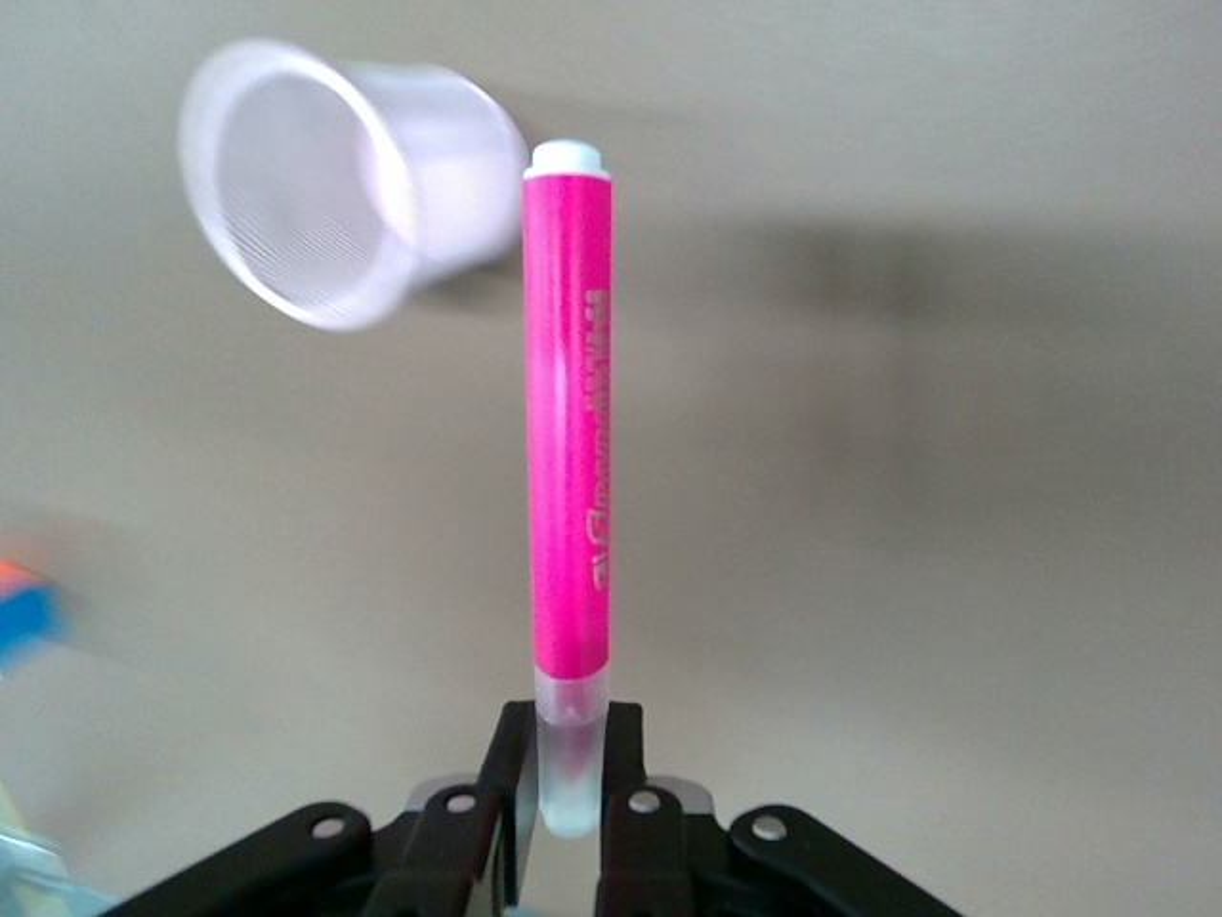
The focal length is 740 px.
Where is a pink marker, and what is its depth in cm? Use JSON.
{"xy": [566, 186], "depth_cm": 11.3}
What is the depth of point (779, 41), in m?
0.271
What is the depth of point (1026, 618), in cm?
33.5
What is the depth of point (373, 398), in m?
0.409
